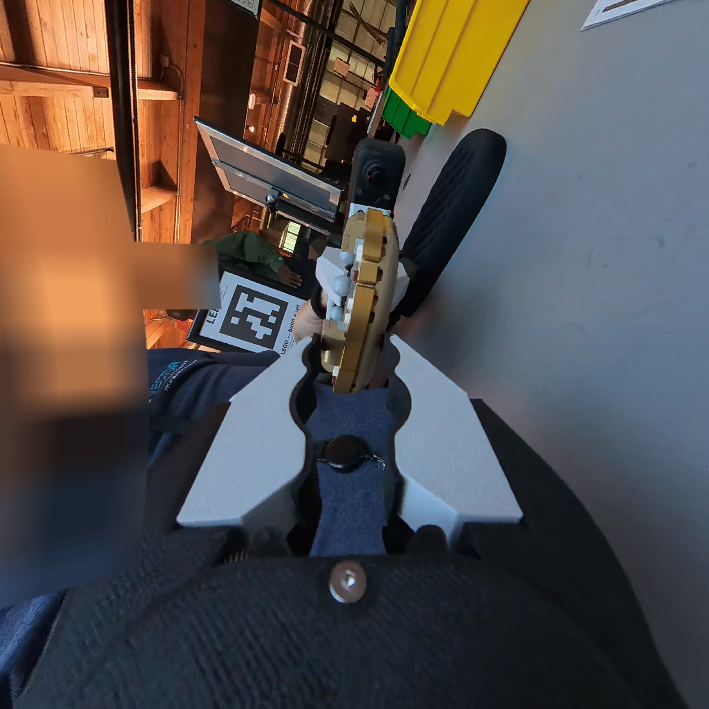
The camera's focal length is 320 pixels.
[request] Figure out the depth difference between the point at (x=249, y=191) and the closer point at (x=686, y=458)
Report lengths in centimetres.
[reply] About 72.1 centimetres.
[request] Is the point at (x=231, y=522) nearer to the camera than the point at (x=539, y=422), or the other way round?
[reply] The nearer one is the point at (x=231, y=522).
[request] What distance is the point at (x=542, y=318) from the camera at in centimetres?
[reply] 15.7 centimetres.
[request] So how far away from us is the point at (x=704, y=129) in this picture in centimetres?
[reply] It's 11.3 centimetres away.
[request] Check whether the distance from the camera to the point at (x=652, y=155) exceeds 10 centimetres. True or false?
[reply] True
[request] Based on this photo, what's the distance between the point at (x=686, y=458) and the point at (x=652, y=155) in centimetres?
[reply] About 12.1 centimetres.
